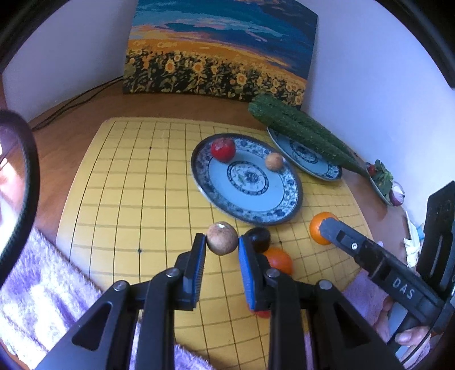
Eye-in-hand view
what move in the camera's directions, left/right, up/down and forward/back, gets the red apple at (223, 147) to where the dark fruit at (259, 235) is? [centimeters]
3.0 cm right / 9.1 cm down / 5.5 cm back.
Is the red apple too wide to be grasped by fingers that can open only to 6 cm? (Y/N)
N.
In the camera's frame, what displacement brings the patterned plate at (258, 195) to where the red apple at (223, 147) is? Give left/right, up/down and forward/back. [centimeters]
4.1 cm left / 5.8 cm up / 0.2 cm back.
